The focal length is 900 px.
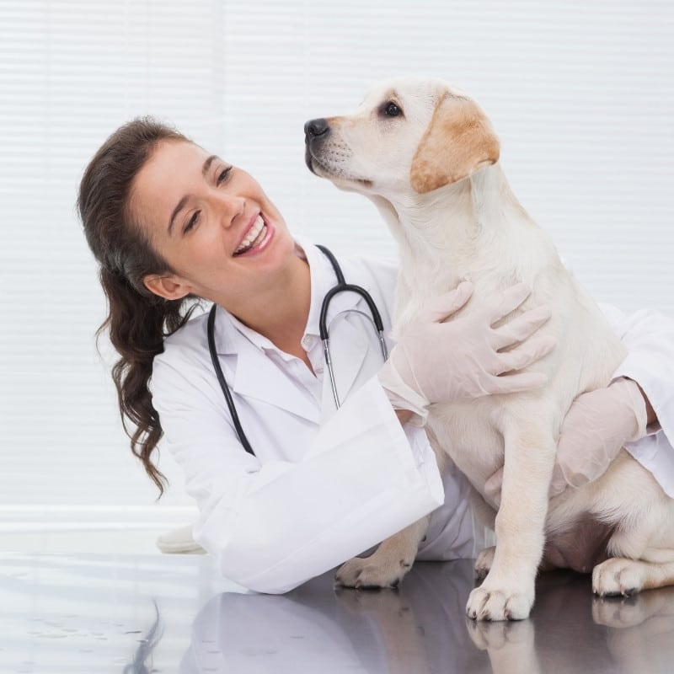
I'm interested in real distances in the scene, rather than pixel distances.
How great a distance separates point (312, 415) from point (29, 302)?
6.24ft

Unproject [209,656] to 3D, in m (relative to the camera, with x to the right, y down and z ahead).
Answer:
(-0.15, 0.37, 1.05)

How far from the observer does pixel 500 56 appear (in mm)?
3234

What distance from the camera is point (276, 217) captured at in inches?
63.1

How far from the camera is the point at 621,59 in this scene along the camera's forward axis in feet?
10.7

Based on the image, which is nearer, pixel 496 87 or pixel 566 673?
pixel 566 673

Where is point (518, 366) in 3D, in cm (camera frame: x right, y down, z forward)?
(26, 4, 128)

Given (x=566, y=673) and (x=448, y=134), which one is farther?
(x=448, y=134)

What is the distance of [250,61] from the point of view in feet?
10.5

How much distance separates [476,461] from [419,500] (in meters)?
0.20

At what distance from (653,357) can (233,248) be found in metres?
0.70

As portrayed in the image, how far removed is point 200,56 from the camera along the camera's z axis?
10.5 feet

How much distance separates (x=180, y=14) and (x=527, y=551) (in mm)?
2536

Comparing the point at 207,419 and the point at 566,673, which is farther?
the point at 207,419

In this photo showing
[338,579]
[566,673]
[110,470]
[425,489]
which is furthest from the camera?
[110,470]

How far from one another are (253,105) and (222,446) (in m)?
2.06

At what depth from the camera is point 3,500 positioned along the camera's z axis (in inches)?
123

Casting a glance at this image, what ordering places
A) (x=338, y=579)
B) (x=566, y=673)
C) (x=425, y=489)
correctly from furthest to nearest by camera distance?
(x=338, y=579), (x=425, y=489), (x=566, y=673)

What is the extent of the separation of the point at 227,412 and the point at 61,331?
178 centimetres

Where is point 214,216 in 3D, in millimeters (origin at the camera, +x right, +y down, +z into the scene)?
(-206, -203, 1515)

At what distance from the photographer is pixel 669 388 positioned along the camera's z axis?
1342mm

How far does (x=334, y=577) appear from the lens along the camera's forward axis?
4.79 feet

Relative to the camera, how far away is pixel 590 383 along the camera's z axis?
4.52 feet
